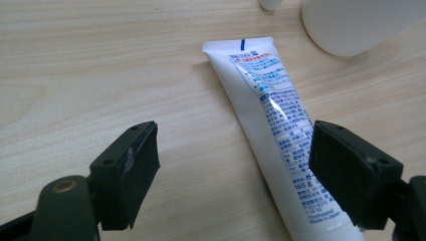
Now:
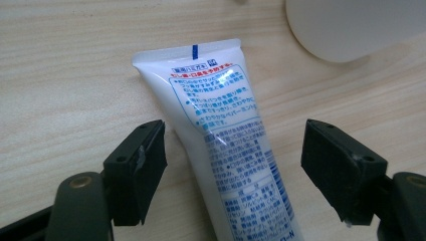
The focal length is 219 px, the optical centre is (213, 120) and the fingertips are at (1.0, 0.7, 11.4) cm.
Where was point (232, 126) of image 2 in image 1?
[279, 90]
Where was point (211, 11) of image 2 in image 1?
[248, 19]
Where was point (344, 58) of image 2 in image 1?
[349, 52]
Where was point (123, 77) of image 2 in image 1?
[187, 64]
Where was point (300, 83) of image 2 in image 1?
[318, 72]
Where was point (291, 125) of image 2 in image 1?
[314, 103]
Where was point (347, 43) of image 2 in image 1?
[352, 38]
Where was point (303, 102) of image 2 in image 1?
[322, 87]
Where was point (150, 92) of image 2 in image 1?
[210, 74]
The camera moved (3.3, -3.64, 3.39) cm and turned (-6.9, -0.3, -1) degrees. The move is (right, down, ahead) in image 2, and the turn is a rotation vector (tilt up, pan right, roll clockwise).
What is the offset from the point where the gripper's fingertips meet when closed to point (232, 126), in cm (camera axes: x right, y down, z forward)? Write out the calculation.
Same point in image 1: (279, 90)
Lens distortion: small
With the camera's turn undone = (279, 90) rotated by (6.9, 0.3, 1) degrees = (283, 64)
Shift in y = 64 − 126 = -62 px
Pixels from centre = 64 − 120 = -56 px
Depth = (focal length × move down − pixels from centre × move ahead) ÷ shift = (219 × (-3.64) − (-56) × 3.39) ÷ (-62) = (-797.16 − (-189.84)) ÷ (-62) = -607.32 ÷ (-62) = 9.8 cm
Right of the camera = (x − centre x) × depth ÷ focal length = (232 − 213) × 9.8 ÷ 219 = 0.9 cm
Down from the camera = (y − centre y) × depth ÷ focal length = (126 − 120) × 9.8 ÷ 219 = 0.3 cm
Offset = (right, down, depth) − fingertips = (0.9, 0.3, 9.8) − (1.0, 0.7, 11.4) = (-0.1, -0.4, -1.6) cm
Between the fingers? yes
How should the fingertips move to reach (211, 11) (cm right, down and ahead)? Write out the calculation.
Same point in image 1: (248, 19)
Lens distortion: small
With the camera's turn undone = (248, 19) rotated by (6.9, 0.3, 1) degrees = (254, -14)
Shift in x = 254 − 211 = 43 px
Pixels from centre = 254 − 213 = 41 px
Depth = (focal length × move right − pixels from centre × move ahead) ÷ shift = (219 × 3.3 − 41 × 3.39) ÷ 43 = (722.7 − 138.99) ÷ 43 = 583.71 ÷ 43 = 13.6 cm
Right of the camera = (x − centre x) × depth ÷ focal length = (211 − 213) × 13.6 ÷ 219 = -0.1 cm
Down from the camera = (y − centre y) × depth ÷ focal length = (11 − 120) × 13.6 ÷ 219 = -6.8 cm
Offset = (right, down, depth) − fingertips = (-0.1, -6.8, 13.6) − (1.0, 0.7, 11.4) = (-1.1, -7.5, 2.2) cm
Between the fingers? no
